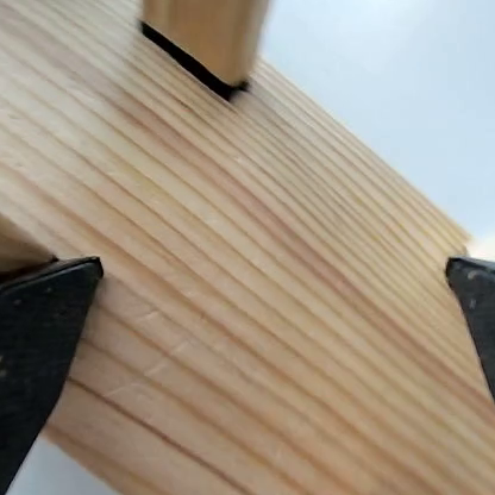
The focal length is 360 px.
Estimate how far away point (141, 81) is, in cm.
11.7
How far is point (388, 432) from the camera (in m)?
0.111
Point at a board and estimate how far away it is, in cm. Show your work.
Pixel: (270, 237)
Edge pixels: (74, 457), (350, 134)
Size in pixels = √((350 - 74)² + (457 - 134)²) = 425 px
True size ≈ 14.1 cm
Depth = focal length × true size / size in pixels = 360 × 14.1 / 425 = 11.9 cm
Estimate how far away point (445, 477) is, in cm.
11.3
